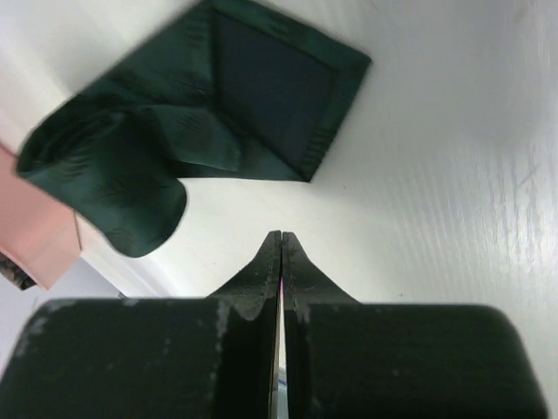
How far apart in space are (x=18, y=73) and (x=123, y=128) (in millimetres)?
143

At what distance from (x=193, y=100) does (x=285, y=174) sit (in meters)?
0.051

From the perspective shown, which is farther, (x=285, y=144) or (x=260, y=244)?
(x=260, y=244)

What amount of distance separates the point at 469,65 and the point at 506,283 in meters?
0.090

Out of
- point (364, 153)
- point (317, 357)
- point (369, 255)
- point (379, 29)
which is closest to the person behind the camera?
point (317, 357)

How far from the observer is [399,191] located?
13.5cm

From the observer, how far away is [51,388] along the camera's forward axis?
32 mm

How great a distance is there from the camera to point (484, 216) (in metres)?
0.123

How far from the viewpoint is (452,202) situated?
12.6 cm

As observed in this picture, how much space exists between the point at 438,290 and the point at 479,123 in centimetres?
8.6

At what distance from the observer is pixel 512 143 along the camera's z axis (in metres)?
0.103

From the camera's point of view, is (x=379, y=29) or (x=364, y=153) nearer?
(x=379, y=29)

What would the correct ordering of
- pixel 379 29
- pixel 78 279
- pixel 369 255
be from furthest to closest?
pixel 78 279, pixel 369 255, pixel 379 29

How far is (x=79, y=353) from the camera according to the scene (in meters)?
0.033

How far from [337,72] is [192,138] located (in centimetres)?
7.5

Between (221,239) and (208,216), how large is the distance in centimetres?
2.1

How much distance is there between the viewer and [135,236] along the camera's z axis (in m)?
0.170

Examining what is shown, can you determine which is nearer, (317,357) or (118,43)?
(317,357)

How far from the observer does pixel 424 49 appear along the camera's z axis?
99mm

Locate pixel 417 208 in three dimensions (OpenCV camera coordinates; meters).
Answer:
(0.054, -0.002, 0.136)

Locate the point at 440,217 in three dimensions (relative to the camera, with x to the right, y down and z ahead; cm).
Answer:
(6.2, 0.2, 13.3)

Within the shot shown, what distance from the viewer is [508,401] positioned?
0.104 feet

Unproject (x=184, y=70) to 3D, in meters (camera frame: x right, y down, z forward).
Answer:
(-0.041, -0.059, 0.140)
